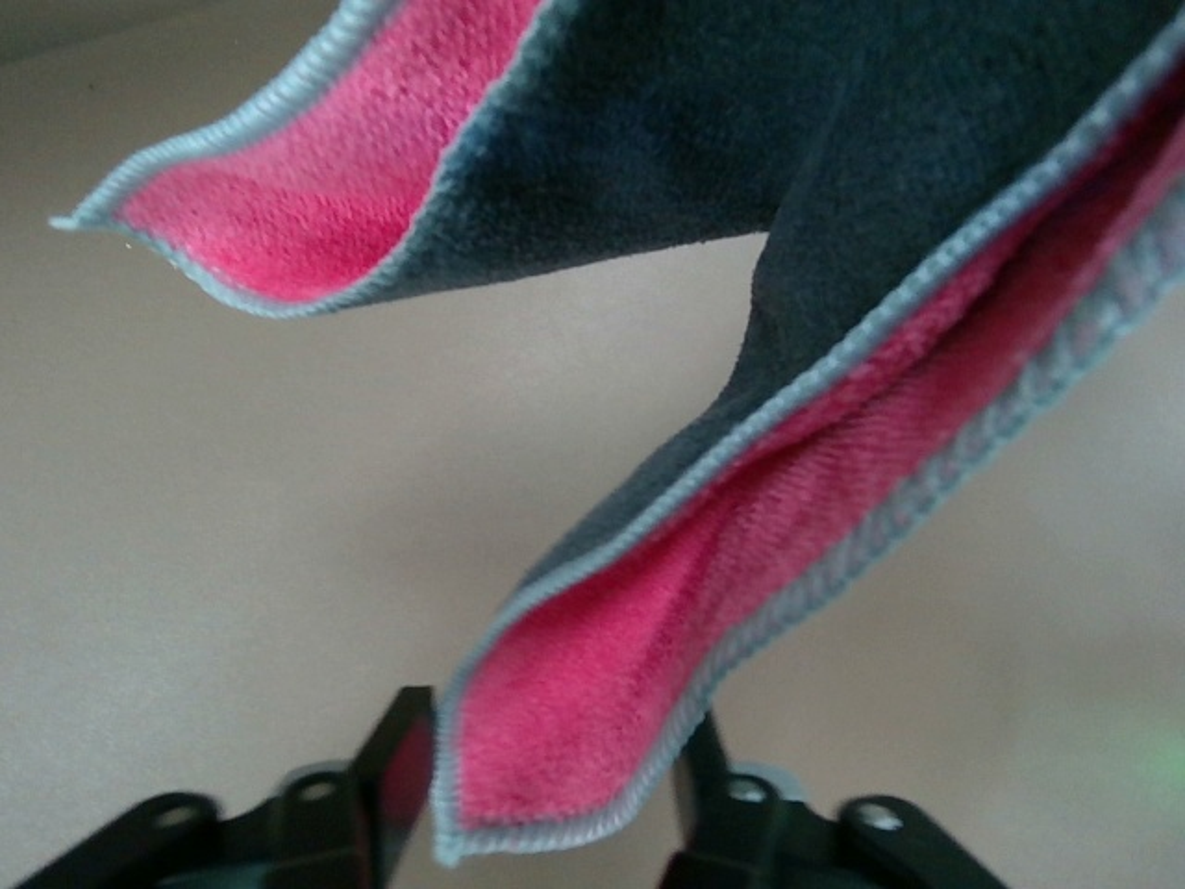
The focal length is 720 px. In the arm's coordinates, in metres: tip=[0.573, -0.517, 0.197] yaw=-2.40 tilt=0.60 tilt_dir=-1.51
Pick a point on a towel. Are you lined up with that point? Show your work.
Towel: pixel (576, 743)
Spot straight below the gripper: (553, 723)
Gap right in the picture ~ 0.004 m
Gap up in the picture ~ -0.004 m
Picture right, in the arm's axes = (cos(yaw), sin(yaw)) = (cos(-2.40), sin(-2.40)) = (-0.737, -0.675)
Picture up, in the arm's axes = (-sin(yaw), cos(yaw)) = (0.675, -0.737)
Move = gap right * picture right + gap up * picture up = 0.004 * (-0.737, -0.675) + (-0.004) * (0.675, -0.737) = (-0.006, 0.000) m
New position = tip + move = (0.573, -0.517) + (-0.006, 0.000) = (0.567, -0.517) m
Length of the move = sqrt((-0.006)**2 + 0.000**2) = 0.006 m
Lined up (within 0.02 m)? 0.006 < 0.02, so yes
